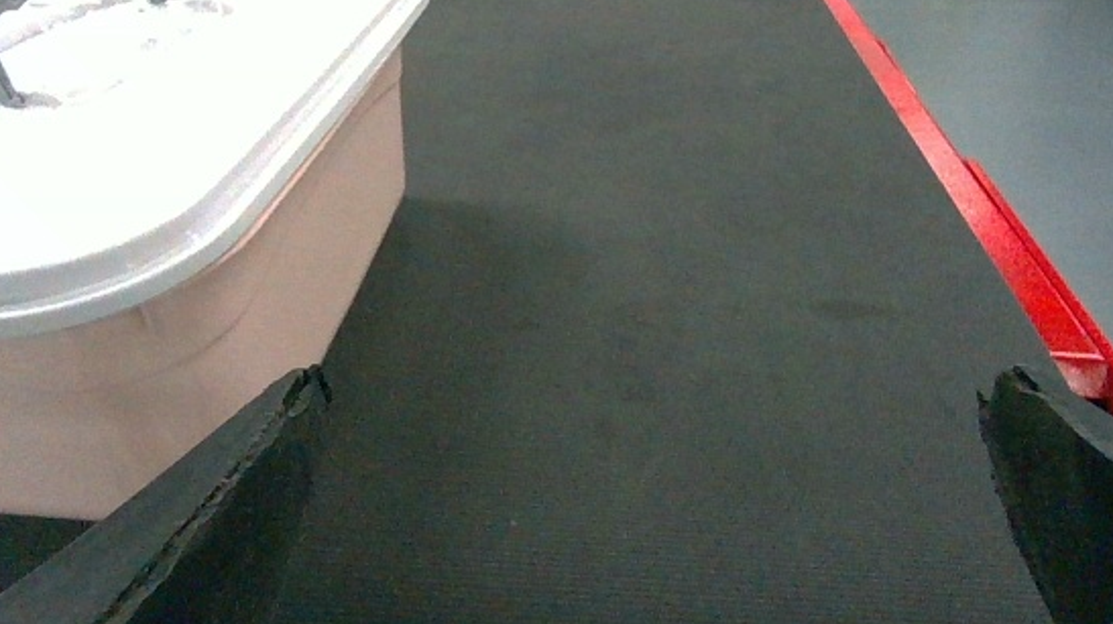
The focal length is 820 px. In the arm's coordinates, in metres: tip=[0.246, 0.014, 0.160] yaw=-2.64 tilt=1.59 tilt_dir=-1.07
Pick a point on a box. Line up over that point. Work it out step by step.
Box: at (139, 291)
Where the gripper would land: below the picture
Error right in the picture ≈ -0.136 m
Error up in the picture ≈ 0.112 m
Picture right, in the arm's axes = (cos(yaw), sin(yaw)) = (cos(-2.64), sin(-2.64)) = (-0.877, -0.481)
Picture up, in the arm's axes = (-sin(yaw), cos(yaw)) = (0.481, -0.877)
Move = error right * picture right + error up * picture up = -0.136 * (-0.877, -0.481) + 0.112 * (0.481, -0.877) = (0.173, -0.033) m
Goal = tip + move = (0.246, 0.014) + (0.173, -0.033) = (0.419, -0.019) m
Distance to move = sqrt(0.173^2 + (-0.033)^2) = 0.176 m
Lined up before moving (within 0.02 m)? 0.176 >= 0.02, so no
